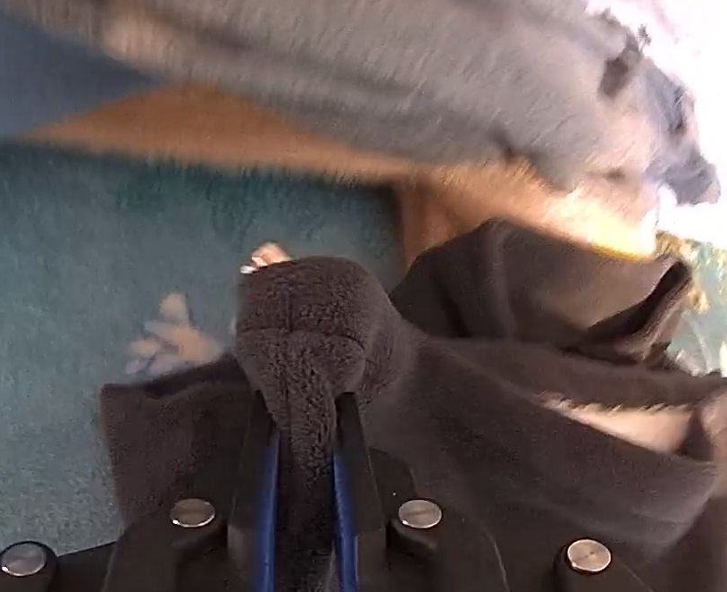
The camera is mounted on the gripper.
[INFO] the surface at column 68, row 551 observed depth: 13.5 centimeters.
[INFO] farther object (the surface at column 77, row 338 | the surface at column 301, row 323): The surface at column 77, row 338.
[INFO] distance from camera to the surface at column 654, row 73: 38.7 centimeters.
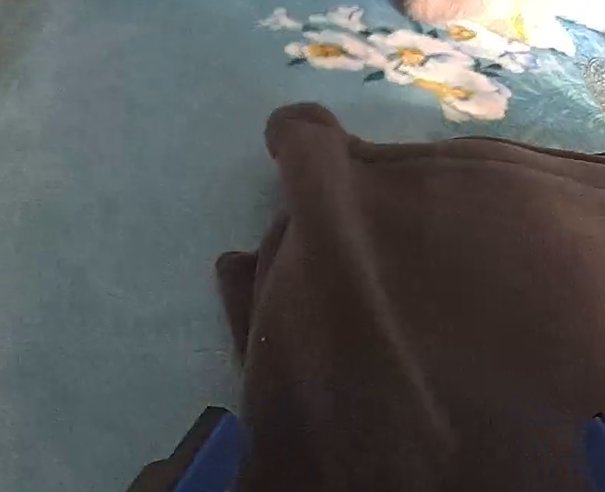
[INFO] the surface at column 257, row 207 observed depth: 26.3 centimeters.
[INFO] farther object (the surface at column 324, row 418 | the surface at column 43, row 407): The surface at column 43, row 407.
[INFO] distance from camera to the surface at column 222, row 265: 23.0 centimeters.
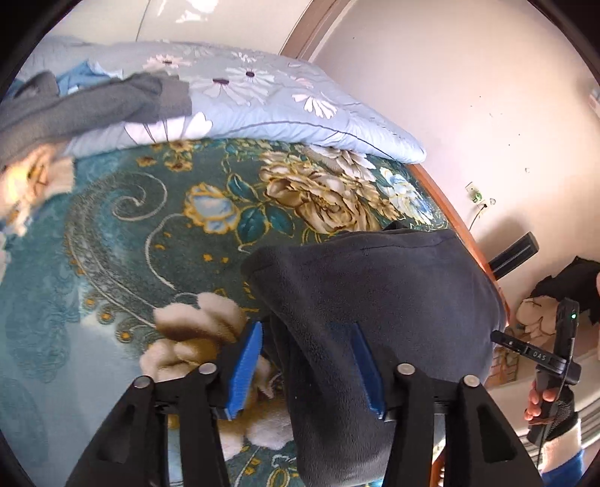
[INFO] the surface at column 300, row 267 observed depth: 17.6 centimeters.
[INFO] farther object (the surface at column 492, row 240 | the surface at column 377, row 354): The surface at column 492, row 240.
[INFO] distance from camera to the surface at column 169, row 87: 24.9 centimeters.
